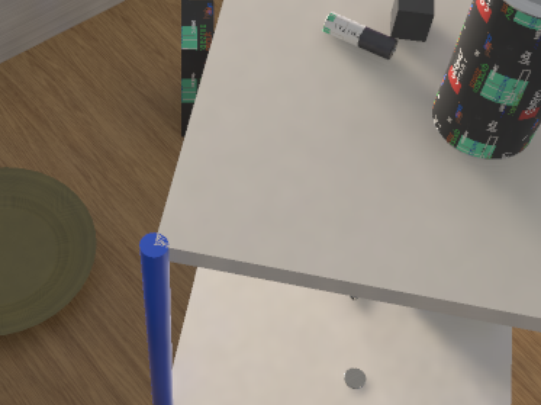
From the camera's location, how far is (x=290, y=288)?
764 millimetres

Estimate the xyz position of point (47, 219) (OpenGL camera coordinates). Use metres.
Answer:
(-0.296, -0.023, -1.093)

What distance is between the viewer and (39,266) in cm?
105.4

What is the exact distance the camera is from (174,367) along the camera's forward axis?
0.708 m

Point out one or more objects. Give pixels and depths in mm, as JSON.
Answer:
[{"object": "can", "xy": [518, 44], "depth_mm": 458}, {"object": "block", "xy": [412, 13], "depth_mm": 576}, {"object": "box", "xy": [193, 51], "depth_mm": 1065}, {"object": "battery", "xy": [360, 35], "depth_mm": 576}]

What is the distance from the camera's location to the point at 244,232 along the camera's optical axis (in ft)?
1.610

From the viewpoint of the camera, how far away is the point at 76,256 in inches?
41.58

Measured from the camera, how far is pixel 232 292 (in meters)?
0.756

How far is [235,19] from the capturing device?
0.592 m

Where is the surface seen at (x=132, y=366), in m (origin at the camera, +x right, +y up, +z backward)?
(-0.167, -0.198, -0.991)

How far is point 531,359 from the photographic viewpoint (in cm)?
104.7
